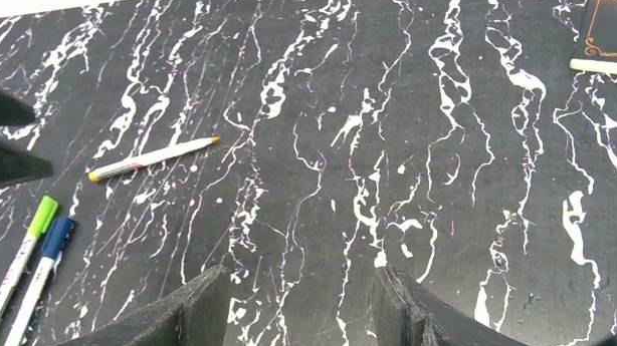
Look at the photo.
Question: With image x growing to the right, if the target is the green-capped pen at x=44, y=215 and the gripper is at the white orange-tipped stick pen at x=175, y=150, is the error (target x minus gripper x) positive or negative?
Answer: Negative

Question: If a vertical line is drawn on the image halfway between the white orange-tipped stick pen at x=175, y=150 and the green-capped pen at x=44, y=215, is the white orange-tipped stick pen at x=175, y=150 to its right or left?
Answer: Right

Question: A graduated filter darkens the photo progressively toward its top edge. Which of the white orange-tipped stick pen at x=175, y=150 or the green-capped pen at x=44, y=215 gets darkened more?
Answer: The white orange-tipped stick pen

